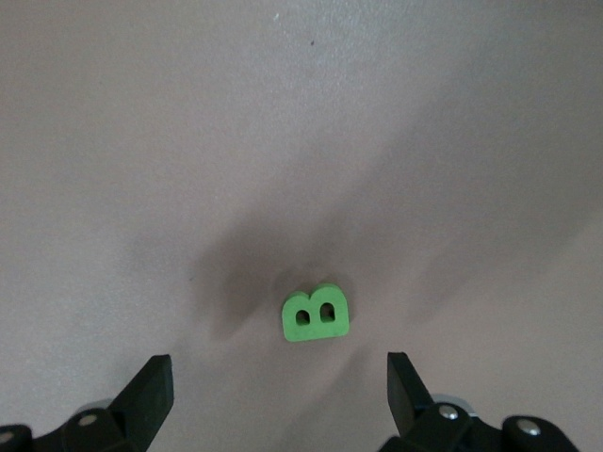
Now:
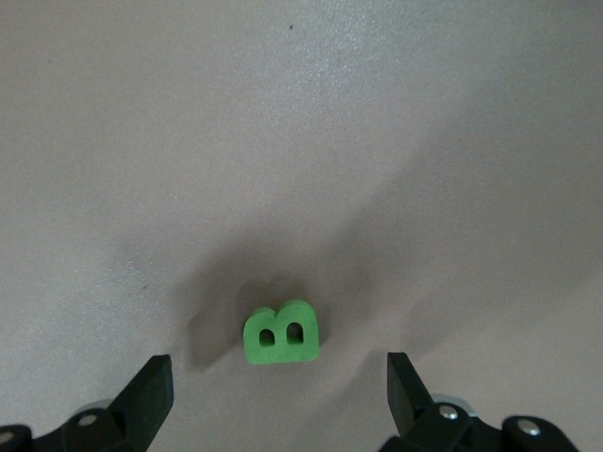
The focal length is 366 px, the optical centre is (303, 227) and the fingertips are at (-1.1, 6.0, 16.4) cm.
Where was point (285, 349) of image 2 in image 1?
[320, 327]
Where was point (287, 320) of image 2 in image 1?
[320, 301]
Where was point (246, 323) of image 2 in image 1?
[284, 306]
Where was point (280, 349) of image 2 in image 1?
[315, 327]
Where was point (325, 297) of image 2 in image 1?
[345, 277]
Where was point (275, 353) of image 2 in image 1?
[311, 331]
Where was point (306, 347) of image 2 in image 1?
[338, 324]
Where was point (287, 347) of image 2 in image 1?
[321, 325]
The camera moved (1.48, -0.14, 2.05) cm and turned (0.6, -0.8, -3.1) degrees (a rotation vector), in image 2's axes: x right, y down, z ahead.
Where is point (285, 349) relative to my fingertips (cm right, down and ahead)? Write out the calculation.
In image 1: (320, 327)
Lens distortion: small
Corrected for the turn = (320, 327) rotated by (-0.6, 0.8, 3.1) degrees = (320, 332)
Shift in x = 320 − 285 = 35 px
Pixels from centre = 320 − 303 = 17 px
Depth = (focal length × move right − pixels from centre × move ahead) ÷ shift = (366 × 1.48 − 17 × 2.05) ÷ 35 = (541.68 − 34.85) ÷ 35 = 506.83 ÷ 35 = 14.5 cm
Right of the camera = (x − centre x) × depth ÷ focal length = (285 − 303) × 14.5 ÷ 366 = -0.7 cm
Down from the camera = (y − centre y) × depth ÷ focal length = (349 − 227) × 14.5 ÷ 366 = 4.8 cm
Offset = (right, down, depth) − fingertips = (-0.7, 4.8, 14.5) − (-1.1, 6.0, 16.4) = (0.4, -1.2, -1.9) cm
Would the fingertips close on that exact spot? maybe
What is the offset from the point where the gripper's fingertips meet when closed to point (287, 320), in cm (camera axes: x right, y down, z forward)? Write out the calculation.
In image 1: (320, 301)
Lens distortion: small
Corrected for the turn = (320, 301) rotated by (-0.6, 0.8, 3.1) degrees = (321, 306)
Shift in x = 321 − 287 = 34 px
Pixels from centre = 321 − 303 = 18 px
Depth = (focal length × move right − pixels from centre × move ahead) ÷ shift = (366 × 1.48 − 18 × 2.05) ÷ 34 = (541.68 − 36.9) ÷ 34 = 504.78 ÷ 34 = 14.8 cm
Right of the camera = (x − centre x) × depth ÷ focal length = (287 − 303) × 14.8 ÷ 366 = -0.6 cm
Down from the camera = (y − centre y) × depth ÷ focal length = (320 − 227) × 14.8 ÷ 366 = 3.8 cm
Offset = (right, down, depth) − fingertips = (-0.6, 3.8, 14.8) − (-1.1, 6.0, 16.4) = (0.5, -2.2, -1.6) cm
Would the fingertips close on that exact spot? no
